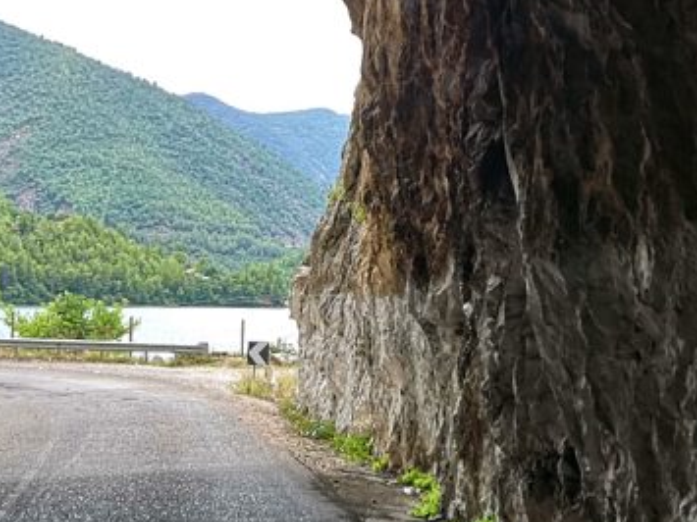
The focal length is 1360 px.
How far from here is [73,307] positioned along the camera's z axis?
6596 centimetres

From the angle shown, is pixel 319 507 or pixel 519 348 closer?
pixel 519 348

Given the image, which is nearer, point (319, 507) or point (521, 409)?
point (521, 409)

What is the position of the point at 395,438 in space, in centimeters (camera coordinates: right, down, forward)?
(62, 233, 1804)

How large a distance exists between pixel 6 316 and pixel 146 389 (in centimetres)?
4448

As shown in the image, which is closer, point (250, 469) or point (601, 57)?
point (601, 57)

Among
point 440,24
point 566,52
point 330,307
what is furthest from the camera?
point 330,307

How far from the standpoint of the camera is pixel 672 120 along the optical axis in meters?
7.13

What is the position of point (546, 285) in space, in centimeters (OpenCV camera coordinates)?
(142, 17, 978)

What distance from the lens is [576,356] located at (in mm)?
9376

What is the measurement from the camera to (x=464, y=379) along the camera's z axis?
14.1 m

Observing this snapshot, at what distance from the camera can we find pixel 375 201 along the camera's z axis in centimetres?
1931

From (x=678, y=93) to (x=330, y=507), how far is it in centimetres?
782

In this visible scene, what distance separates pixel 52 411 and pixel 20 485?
425 inches

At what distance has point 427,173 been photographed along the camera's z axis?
15.7 m

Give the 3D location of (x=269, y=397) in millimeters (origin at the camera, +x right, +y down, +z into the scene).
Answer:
(-1873, 3242, 32566)

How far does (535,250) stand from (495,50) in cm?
173

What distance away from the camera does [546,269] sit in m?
9.69

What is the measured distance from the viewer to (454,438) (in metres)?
14.0

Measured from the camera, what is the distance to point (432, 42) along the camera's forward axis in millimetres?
14133

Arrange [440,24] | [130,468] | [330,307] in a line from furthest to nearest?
[330,307]
[130,468]
[440,24]

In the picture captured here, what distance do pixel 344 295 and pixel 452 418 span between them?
9.56 m

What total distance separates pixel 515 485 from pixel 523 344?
1154 mm
